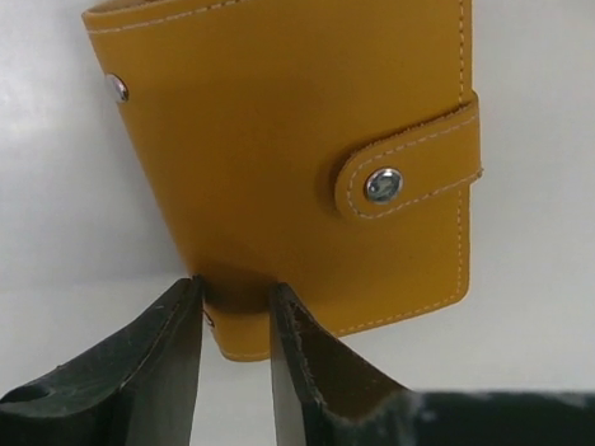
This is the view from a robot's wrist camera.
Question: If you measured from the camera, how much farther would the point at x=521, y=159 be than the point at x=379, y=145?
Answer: 3.7cm.

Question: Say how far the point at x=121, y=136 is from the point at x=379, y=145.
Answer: 6.3cm.

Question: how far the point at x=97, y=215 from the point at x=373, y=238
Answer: 7.4cm.

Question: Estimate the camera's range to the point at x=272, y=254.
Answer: 14.3cm.

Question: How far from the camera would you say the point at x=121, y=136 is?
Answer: 13.6cm.

